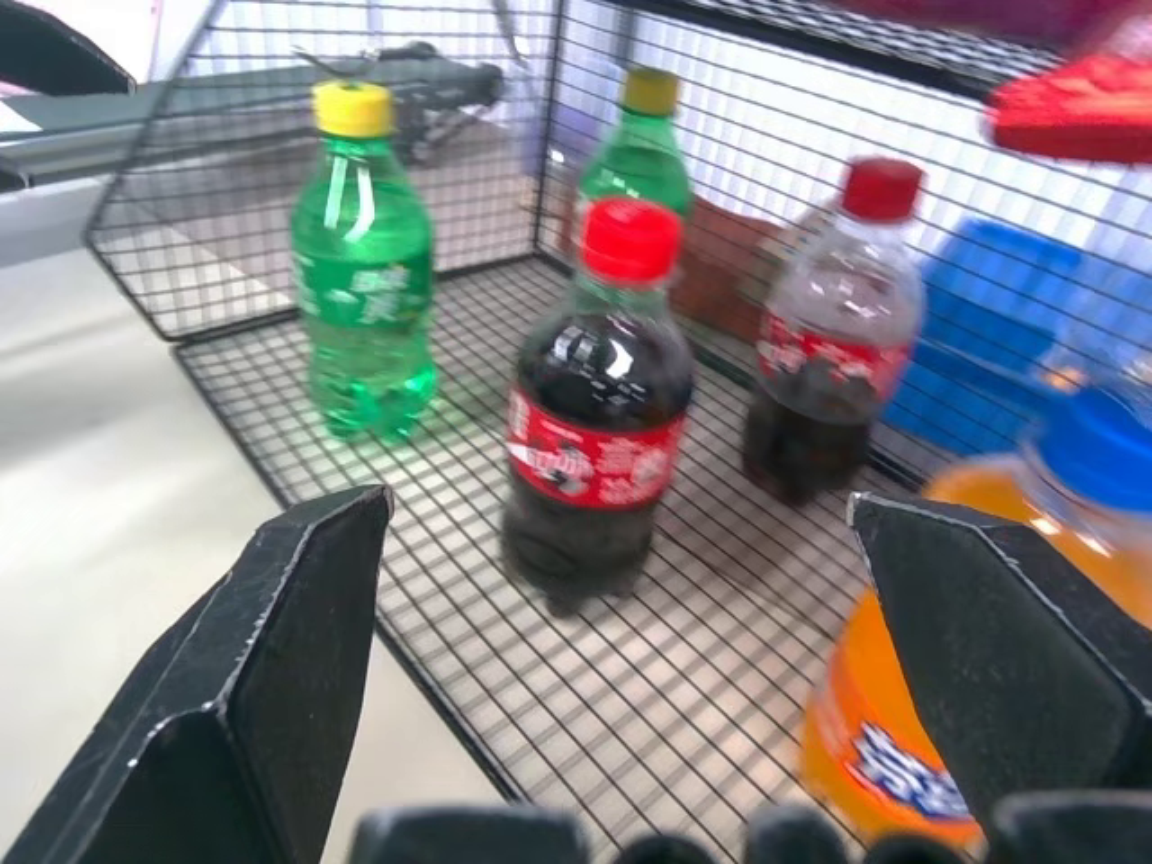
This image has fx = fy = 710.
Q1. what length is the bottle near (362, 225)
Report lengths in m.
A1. approximately 0.164 metres

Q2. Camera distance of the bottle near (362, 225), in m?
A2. approximately 0.304 metres

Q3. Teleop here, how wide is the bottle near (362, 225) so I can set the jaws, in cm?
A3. approximately 6.0 centimetres

